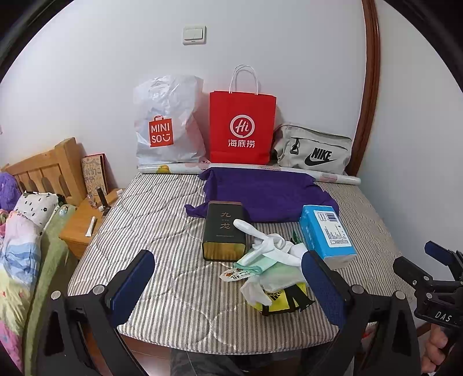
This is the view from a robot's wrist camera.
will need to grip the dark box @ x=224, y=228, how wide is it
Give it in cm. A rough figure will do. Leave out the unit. 7
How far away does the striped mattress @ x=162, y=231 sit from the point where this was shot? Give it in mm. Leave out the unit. 400
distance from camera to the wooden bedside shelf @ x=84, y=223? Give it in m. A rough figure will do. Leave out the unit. 0.60
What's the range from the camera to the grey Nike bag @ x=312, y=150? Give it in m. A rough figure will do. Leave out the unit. 0.60
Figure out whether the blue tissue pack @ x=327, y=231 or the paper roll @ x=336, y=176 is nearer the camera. blue tissue pack
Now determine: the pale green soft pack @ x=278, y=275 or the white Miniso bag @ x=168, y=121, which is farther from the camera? white Miniso bag
